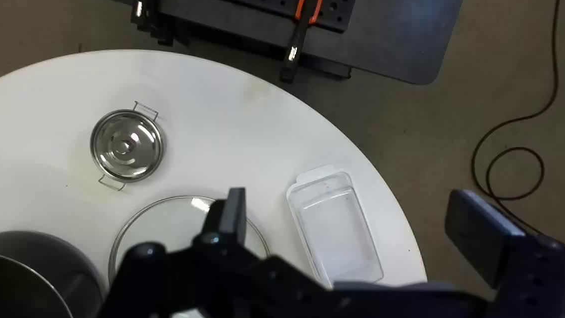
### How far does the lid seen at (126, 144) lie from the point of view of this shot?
That's 49.4 centimetres.

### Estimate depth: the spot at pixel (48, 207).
Its depth is about 54.6 centimetres.

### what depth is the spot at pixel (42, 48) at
Looks like 125.3 centimetres.

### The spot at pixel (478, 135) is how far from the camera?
About 133.3 centimetres.

